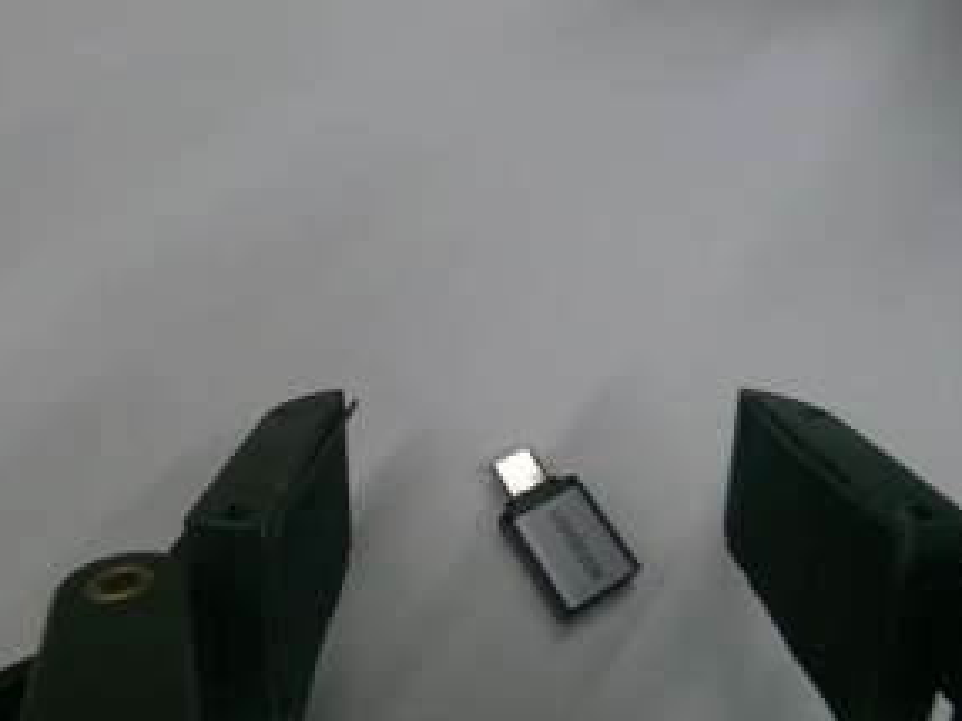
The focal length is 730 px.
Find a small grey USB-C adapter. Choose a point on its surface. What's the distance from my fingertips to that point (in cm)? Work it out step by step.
Where the fingertips would meet: pixel (526, 450), depth: about 11.4 cm
Small grey USB-C adapter: pixel (578, 561), depth: about 11.1 cm
Ahead = object depth - fingertip depth = 11.1 - 11.4 = -0.3 cm
Right of the fingertips: about 0.8 cm
Down from the fingertips: about 1.7 cm
Distance = sqrt(ahead^2 + right^2 + down^2) = sqrt((-0.3)^2 + 0.8^2 + 1.7^2) = 1.9 cm
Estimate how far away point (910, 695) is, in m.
0.070
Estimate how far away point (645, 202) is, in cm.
15.8
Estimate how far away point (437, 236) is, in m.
0.148
